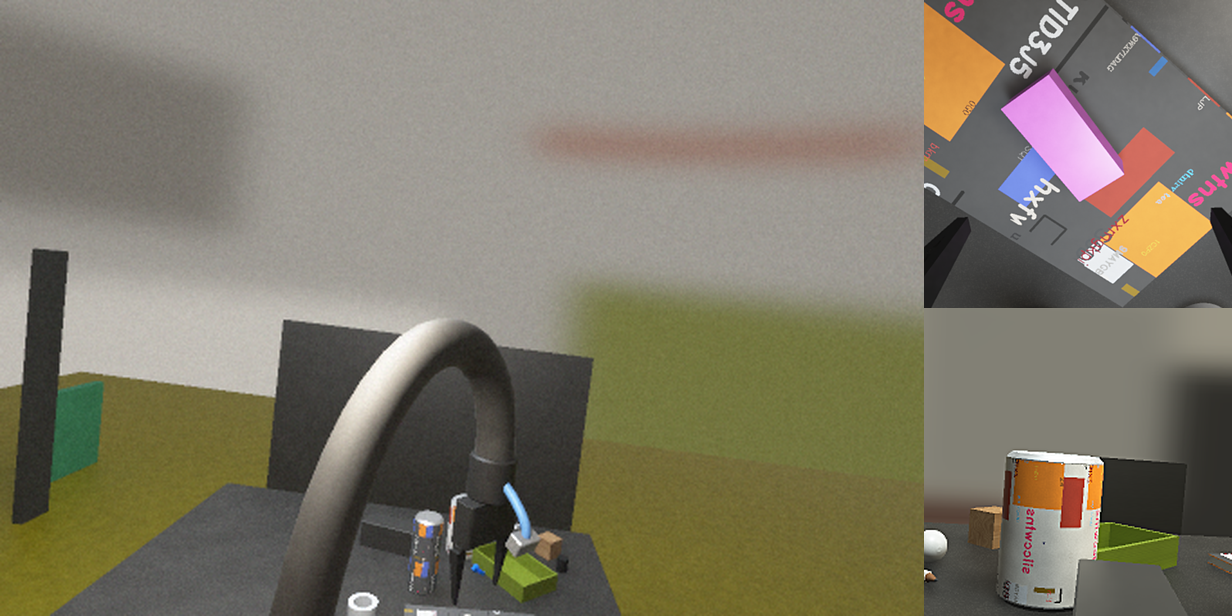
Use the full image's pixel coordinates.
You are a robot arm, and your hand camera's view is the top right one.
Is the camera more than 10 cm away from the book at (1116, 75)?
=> yes
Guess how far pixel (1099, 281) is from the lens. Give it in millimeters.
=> That's 249 mm.
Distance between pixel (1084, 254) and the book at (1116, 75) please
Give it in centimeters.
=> Best guess: 12.3 cm.
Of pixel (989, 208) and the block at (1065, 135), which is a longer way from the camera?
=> pixel (989, 208)
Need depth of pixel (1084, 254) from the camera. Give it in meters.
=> It's 0.239 m away.
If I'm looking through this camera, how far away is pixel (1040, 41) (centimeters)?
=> Somewhere near 18.3 cm.
